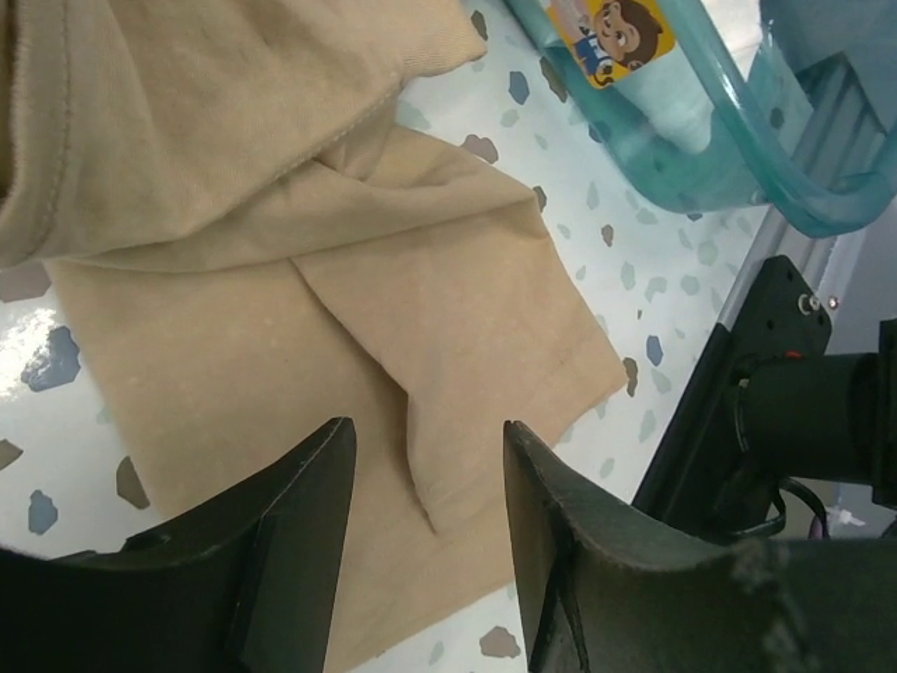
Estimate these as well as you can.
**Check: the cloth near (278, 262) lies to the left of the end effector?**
yes

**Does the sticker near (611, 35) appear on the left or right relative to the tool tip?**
right

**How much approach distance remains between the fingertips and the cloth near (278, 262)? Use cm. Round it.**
approx. 7 centimetres

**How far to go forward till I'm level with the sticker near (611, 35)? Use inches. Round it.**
approx. 6 inches

